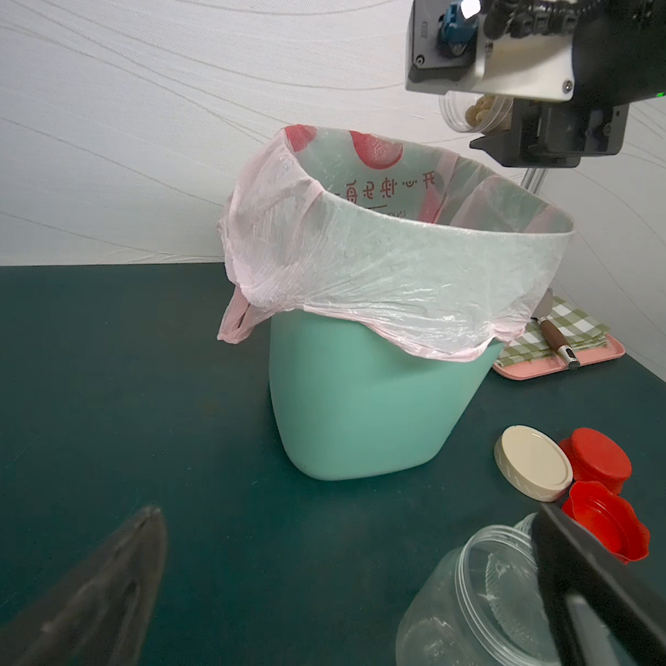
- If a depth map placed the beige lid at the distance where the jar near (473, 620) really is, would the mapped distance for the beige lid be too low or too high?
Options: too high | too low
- too low
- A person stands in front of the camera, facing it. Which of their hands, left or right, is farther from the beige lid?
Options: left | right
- right
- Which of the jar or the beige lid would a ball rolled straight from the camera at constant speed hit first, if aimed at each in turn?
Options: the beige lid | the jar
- the jar
